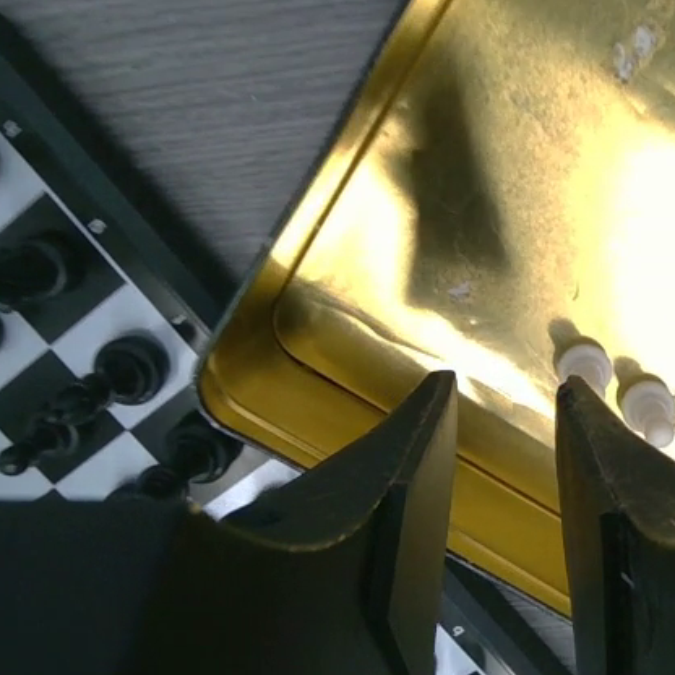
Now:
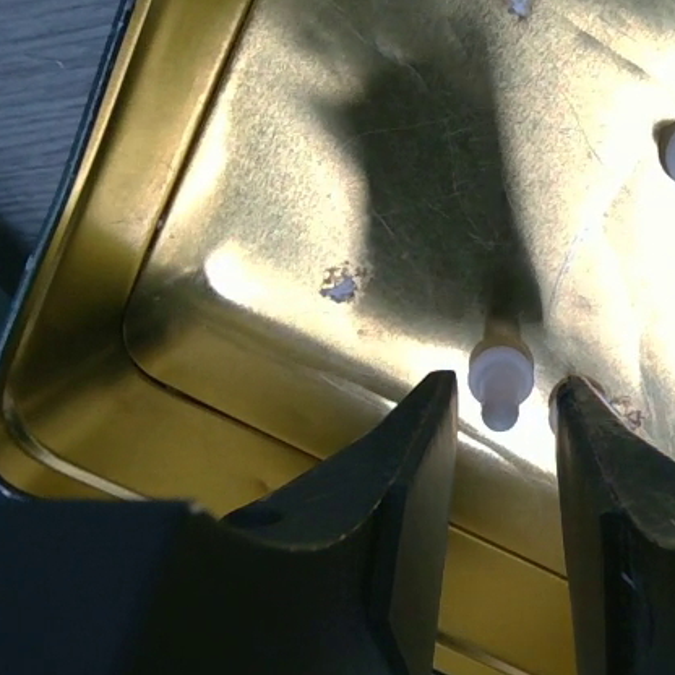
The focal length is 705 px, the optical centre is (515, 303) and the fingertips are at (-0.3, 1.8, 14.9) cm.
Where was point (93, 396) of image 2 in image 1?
[256, 366]
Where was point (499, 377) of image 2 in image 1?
[586, 368]
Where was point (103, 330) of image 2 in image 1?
[261, 317]
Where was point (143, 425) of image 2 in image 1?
[290, 390]
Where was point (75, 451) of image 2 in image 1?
[251, 404]
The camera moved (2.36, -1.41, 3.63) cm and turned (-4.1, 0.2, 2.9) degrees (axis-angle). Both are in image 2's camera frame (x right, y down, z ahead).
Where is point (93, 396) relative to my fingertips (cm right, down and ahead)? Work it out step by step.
Match in image 1: (256, 366)
Lens distortion: small
Corrected for the turn = (256, 366) rotated by (4.1, -0.2, -2.9) degrees = (257, 328)
Shift in x = 257 − 93 = 164 px
Pixels from centre = 257 − 515 = -258 px
Depth = (focal length × move right − pixels from centre × move ahead) ÷ shift = (705 × 2.36 − (-258) × 3.63) ÷ 164 = (1663.8 − (-936.54)) ÷ 164 = 2600.34 ÷ 164 = 15.9 cm
Right of the camera = (x − centre x) × depth ÷ focal length = (93 − 515) × 15.9 ÷ 705 = -9.5 cm
Down from the camera = (y − centre y) × depth ÷ focal length = (396 − 303) × 15.9 ÷ 705 = 2.1 cm
Offset = (right, down, depth) − fingertips = (-9.5, 2.1, 15.9) − (-0.3, 1.8, 14.9) = (-9.2, 0.3, 1.0) cm
If I closed now, would that point be between the fingertips? no
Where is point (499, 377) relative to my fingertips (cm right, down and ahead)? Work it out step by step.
Match in image 1: (586, 368)
Lens distortion: small
Corrected for the turn = (586, 368) rotated by (4.1, -0.2, -2.9) degrees = (585, 314)
Shift in x = 585 − 499 = 86 px
Pixels from centre = 585 − 515 = 70 px
Depth = (focal length × move right − pixels from centre × move ahead) ÷ shift = (705 × 2.36 − 70 × 3.63) ÷ 86 = (1663.8 − 254.1) ÷ 86 = 1409.7 ÷ 86 = 16.4 cm
Right of the camera = (x − centre x) × depth ÷ focal length = (499 − 515) × 16.4 ÷ 705 = -0.4 cm
Down from the camera = (y − centre y) × depth ÷ focal length = (377 − 303) × 16.4 ÷ 705 = 1.7 cm
Offset = (right, down, depth) − fingertips = (-0.4, 1.7, 16.4) − (-0.3, 1.8, 14.9) = (-0.1, -0.1, 1.5) cm
If I closed now, would that point be between the fingertips? maybe
